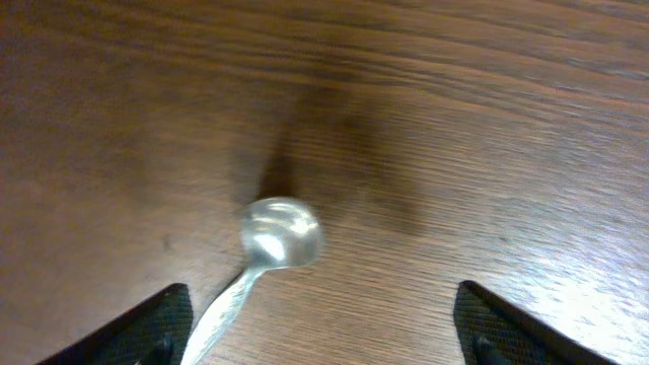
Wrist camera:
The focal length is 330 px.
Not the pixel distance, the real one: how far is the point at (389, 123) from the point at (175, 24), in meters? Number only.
0.070
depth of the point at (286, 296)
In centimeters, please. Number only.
12.5
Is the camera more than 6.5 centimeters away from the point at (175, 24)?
yes
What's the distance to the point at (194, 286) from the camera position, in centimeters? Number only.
12.9
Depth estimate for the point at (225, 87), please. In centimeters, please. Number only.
10.2
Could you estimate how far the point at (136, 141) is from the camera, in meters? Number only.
0.111
